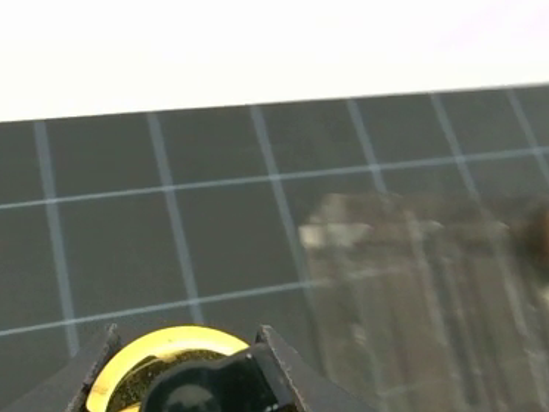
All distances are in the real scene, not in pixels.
The spot at pixel 220,242 lies at a distance from the spot at pixel 304,16 of about 0.208 m.
Judging by eye, the spot at pixel 220,242 is 0.513 m from the camera.
The distance of the spot at pixel 228,14 from the spot at pixel 95,71 is about 0.122 m.
Measured from the camera, the spot at pixel 67,67 is 0.479 m away.
Between the spot at pixel 228,14 and the spot at pixel 437,8, the lens is nearest to the spot at pixel 228,14.
The straight-line distance between the spot at pixel 269,170 and the spot at pixel 437,8 is 0.215 m.
From the lens, the spot at pixel 269,170 is about 0.564 m away.
Looking through the camera, the spot at pixel 304,16 is about 0.525 m away.
